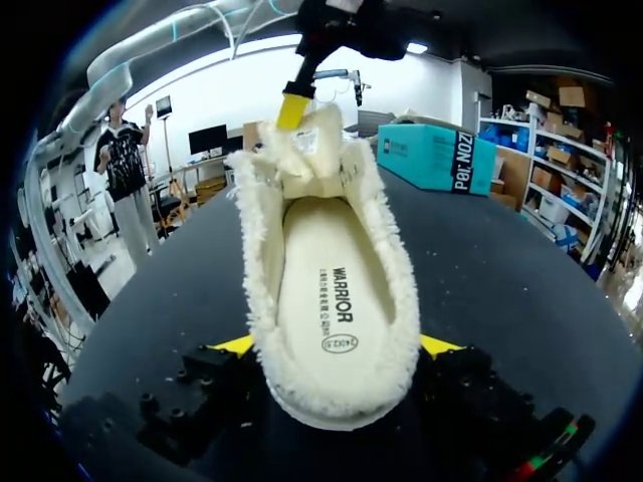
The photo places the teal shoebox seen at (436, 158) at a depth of 14.8 inches.
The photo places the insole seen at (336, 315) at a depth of 4.0 inches.
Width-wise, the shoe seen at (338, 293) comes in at 2.9 inches.
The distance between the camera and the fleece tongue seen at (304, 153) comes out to 6.1 inches.
